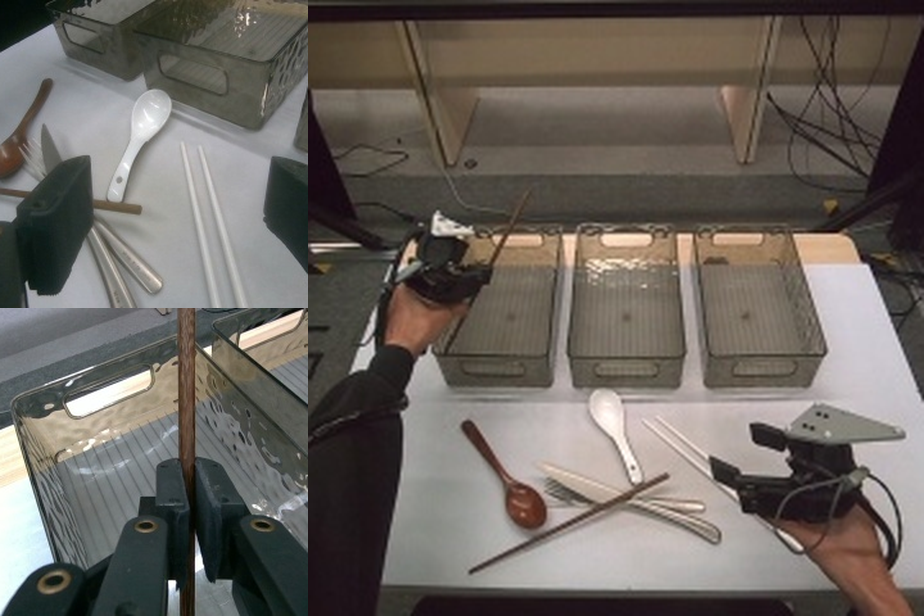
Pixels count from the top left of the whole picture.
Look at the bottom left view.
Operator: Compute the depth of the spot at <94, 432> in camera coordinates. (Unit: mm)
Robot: 281 millimeters, roughly.
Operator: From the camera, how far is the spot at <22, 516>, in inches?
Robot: The depth is 9.6 inches.
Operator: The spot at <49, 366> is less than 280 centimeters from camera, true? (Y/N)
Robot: Y.
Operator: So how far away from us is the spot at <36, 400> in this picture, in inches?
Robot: Somewhere near 8.8 inches.
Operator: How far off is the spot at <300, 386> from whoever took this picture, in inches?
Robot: The camera is 11.4 inches from the spot at <300, 386>.
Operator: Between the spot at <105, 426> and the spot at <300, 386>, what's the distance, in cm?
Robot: About 20.9 centimeters apart.
